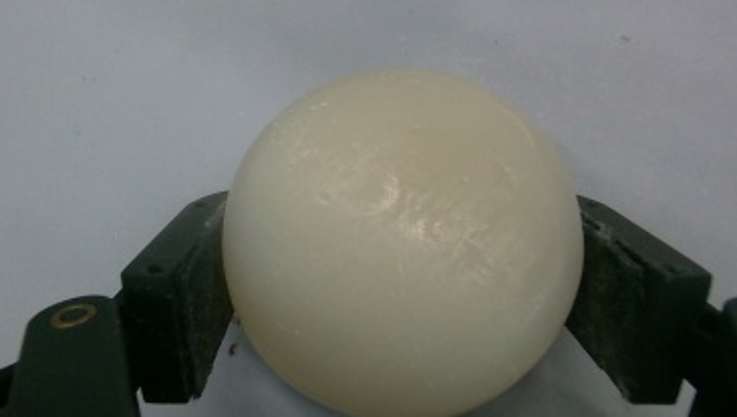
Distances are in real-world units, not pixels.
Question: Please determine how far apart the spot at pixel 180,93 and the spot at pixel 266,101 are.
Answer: About 2.6 cm apart.

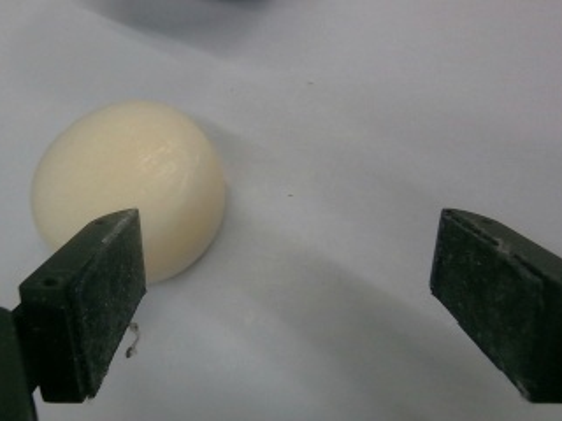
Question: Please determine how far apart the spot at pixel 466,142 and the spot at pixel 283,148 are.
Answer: About 7.2 cm apart.

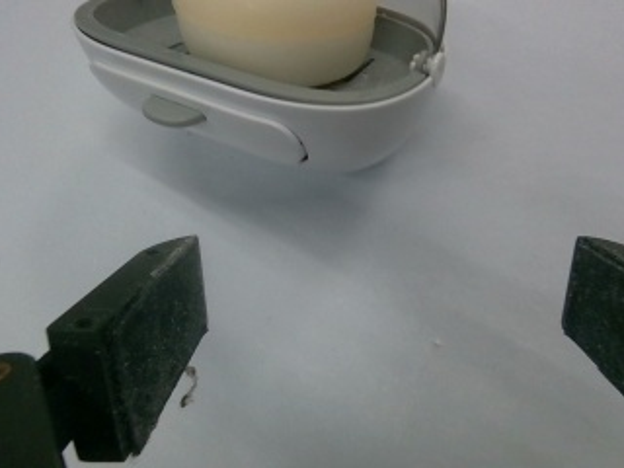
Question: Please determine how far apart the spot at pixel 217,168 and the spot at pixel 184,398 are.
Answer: About 9.3 cm apart.

